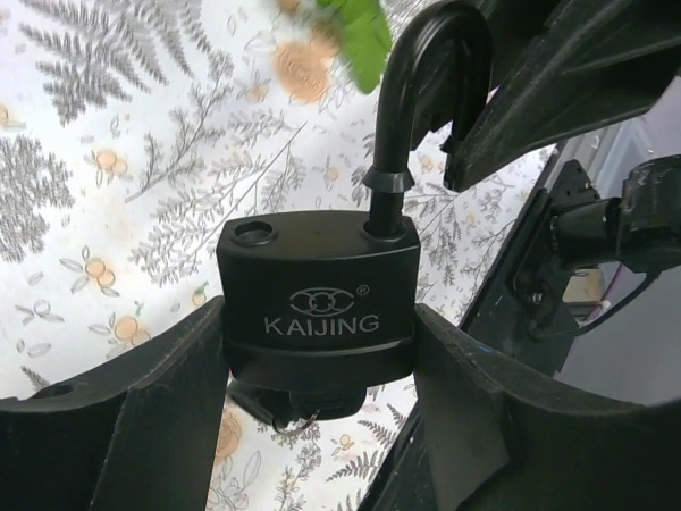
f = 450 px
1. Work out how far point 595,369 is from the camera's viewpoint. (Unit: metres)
0.493m.
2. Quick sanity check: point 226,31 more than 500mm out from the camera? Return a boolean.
False
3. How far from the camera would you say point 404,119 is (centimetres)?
9.7cm.
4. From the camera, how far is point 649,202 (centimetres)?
37.0cm.
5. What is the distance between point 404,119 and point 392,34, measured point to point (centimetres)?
32.8cm.
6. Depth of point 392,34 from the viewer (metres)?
0.382m.
